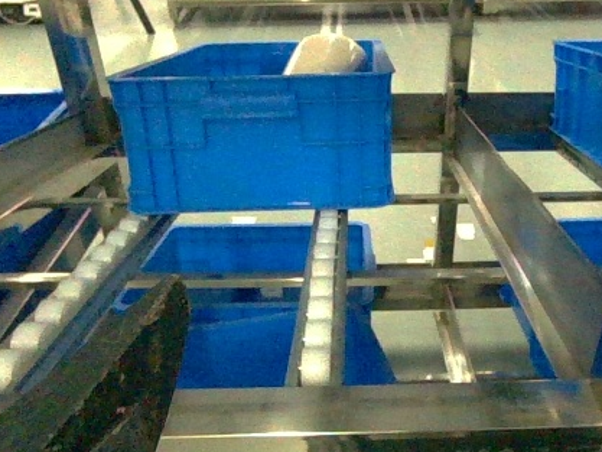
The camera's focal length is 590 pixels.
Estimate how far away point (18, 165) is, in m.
0.83
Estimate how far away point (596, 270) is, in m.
0.45
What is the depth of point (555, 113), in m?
1.04
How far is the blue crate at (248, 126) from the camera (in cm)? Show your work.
Actual size ~ 29.8 cm
Edges: (123, 130), (390, 122)
Size in pixels = sqrt((390 - 123)**2 + (130 - 122)**2) = 267 px
Depth = focal length * actual size / size in pixels = 590 * 29.8 / 267 = 65.9 cm
